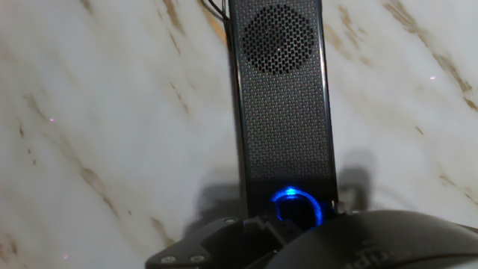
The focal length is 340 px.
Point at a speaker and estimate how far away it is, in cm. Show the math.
Pixel: (274, 30)
Endpoints: (236, 115), (328, 107)
Apparent size = sqrt((328 - 236)^2 + (115 - 107)^2) = 92 px
Real size: about 6.3 cm
Distance = focal length * real size / apparent size = 340 * 6.3 / 92 = 23.3 cm
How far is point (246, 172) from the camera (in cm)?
23.4
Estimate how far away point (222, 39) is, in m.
0.277
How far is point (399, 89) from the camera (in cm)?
27.5
